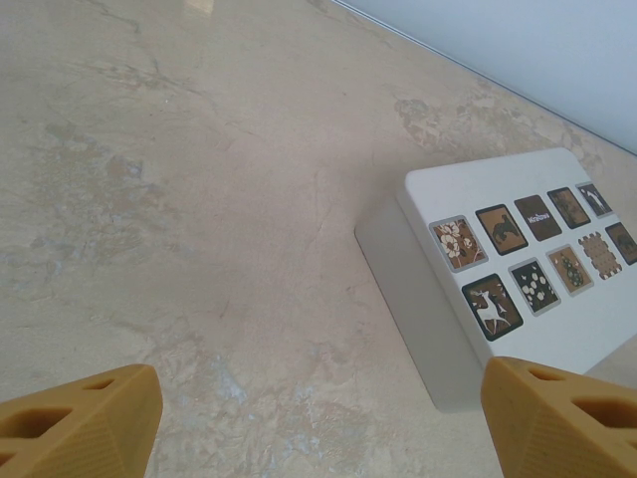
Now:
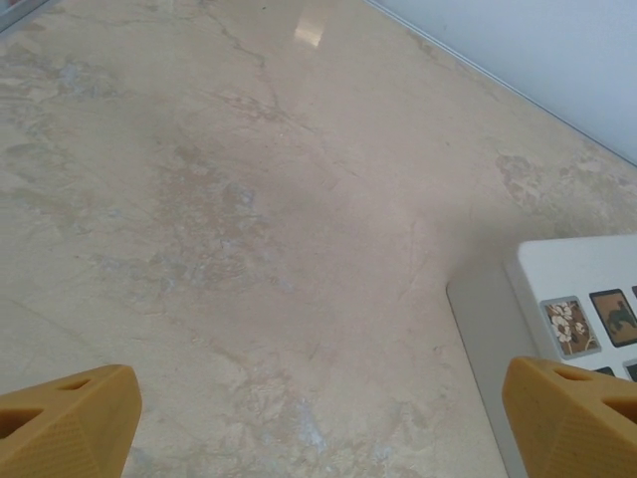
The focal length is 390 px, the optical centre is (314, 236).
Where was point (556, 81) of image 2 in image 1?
[447, 25]
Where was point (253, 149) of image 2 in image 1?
[136, 119]
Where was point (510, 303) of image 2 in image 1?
[405, 231]
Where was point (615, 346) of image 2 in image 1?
[500, 254]
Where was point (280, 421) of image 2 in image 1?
[195, 381]
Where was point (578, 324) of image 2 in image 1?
[466, 239]
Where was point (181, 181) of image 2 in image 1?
[57, 160]
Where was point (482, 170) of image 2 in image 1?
[381, 116]
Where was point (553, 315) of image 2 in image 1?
[442, 234]
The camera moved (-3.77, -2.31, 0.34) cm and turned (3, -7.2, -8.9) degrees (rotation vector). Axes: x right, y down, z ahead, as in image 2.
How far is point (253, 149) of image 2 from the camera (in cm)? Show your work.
In image 1: (136, 119)
Lens distortion: small
With the camera's turn undone = (136, 119) rotated by (-3, 7.2, 8.9) degrees = (211, 125)
Disparity in x = 211 − 253 = -42 px
Pixels from centre = 211 − 314 = -103 px
Depth = (focal length × move right − pixels from centre × move ahead) ÷ disparity = (390 × (-3.77) − (-103) × 0.34) ÷ (-42) = (-1470.3 − (-35.02)) ÷ (-42) = -1435.28 ÷ (-42) = 34.2 cm
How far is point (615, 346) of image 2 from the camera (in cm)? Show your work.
In image 1: (500, 254)
Lens distortion: small
With the camera's turn undone = (500, 254) rotated by (-3, 7.2, 8.9) degrees = (558, 311)
Disparity in x = 558 − 615 = -57 px
Pixels from centre = 558 − 314 = 244 px
Depth = (focal length × move right − pixels from centre × move ahead) ÷ disparity = (390 × (-3.77) − 244 × 0.34) ÷ (-57) = (-1470.3 − 82.96) ÷ (-57) = -1553.26 ÷ (-57) = 27.3 cm
